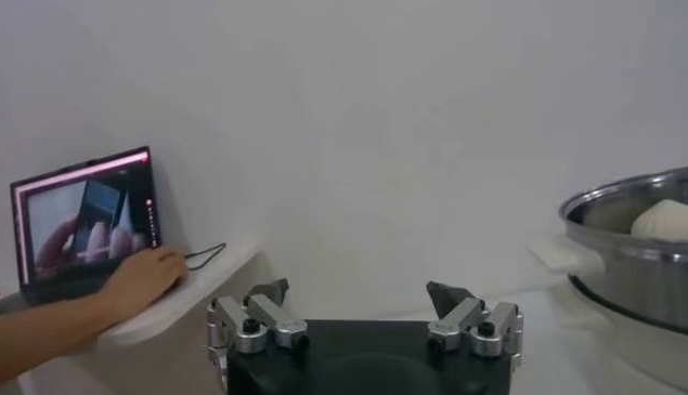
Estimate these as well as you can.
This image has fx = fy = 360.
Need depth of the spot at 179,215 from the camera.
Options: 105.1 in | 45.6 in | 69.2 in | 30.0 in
30.0 in
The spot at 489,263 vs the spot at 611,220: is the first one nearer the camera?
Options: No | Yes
No
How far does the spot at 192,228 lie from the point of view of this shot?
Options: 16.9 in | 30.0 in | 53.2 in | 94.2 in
30.0 in
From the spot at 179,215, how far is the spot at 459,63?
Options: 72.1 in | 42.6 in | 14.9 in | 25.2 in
25.2 in
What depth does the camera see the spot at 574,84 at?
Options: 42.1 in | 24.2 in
24.2 in
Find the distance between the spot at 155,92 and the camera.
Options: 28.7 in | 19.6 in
28.7 in
